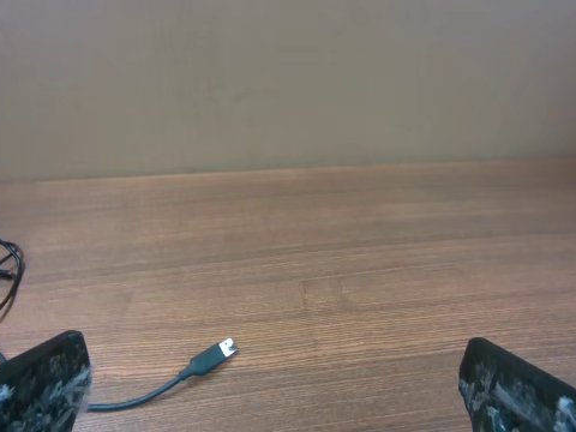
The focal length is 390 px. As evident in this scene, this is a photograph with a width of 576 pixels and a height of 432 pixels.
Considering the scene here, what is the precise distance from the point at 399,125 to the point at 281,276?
1.222ft

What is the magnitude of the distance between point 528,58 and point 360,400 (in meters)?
0.602

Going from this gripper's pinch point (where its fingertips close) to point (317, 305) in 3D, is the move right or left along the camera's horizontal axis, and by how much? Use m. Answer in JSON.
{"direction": "right", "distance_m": 0.030}

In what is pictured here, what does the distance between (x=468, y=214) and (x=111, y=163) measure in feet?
1.731

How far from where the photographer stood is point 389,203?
1.748 feet

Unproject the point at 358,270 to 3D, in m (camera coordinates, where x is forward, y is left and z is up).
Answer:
(0.404, -0.072, -0.056)

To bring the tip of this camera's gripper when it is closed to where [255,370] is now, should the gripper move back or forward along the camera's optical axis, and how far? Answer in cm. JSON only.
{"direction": "forward", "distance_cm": 20.0}

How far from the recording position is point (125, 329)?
12.93 inches

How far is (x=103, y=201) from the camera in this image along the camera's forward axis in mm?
532

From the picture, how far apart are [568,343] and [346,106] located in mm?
425

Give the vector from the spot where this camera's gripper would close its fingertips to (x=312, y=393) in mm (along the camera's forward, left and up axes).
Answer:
(184, -20, -93)

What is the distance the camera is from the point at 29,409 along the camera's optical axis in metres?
0.073

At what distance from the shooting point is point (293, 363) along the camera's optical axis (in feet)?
0.990

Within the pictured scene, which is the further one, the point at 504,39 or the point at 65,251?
the point at 504,39

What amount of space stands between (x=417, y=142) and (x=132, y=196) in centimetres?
46.2

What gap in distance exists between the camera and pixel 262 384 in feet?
0.936

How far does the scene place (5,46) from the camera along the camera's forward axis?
504 mm

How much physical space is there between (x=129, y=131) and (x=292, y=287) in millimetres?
374

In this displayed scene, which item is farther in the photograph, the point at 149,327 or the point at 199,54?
the point at 199,54

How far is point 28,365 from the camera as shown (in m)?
0.072

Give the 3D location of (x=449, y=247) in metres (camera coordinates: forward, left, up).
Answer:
(0.442, -0.182, -0.036)

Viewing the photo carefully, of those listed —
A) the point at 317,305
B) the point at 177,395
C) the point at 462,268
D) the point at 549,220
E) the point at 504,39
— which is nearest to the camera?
the point at 177,395

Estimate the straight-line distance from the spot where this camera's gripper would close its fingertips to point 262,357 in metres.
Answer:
0.226

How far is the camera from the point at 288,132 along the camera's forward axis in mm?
620

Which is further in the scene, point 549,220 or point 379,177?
point 379,177

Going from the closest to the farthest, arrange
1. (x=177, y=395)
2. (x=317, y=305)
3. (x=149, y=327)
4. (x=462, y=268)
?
(x=177, y=395), (x=149, y=327), (x=317, y=305), (x=462, y=268)

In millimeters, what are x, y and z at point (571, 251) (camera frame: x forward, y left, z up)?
(441, -320, -40)
